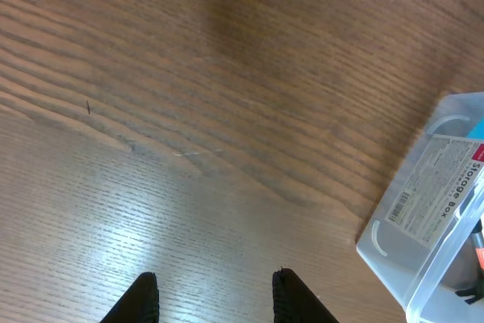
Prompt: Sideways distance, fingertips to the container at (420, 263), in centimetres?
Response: right by 12.8 cm

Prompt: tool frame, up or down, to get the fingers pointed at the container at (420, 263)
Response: down

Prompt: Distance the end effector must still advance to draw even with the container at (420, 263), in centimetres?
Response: around 9.1 cm

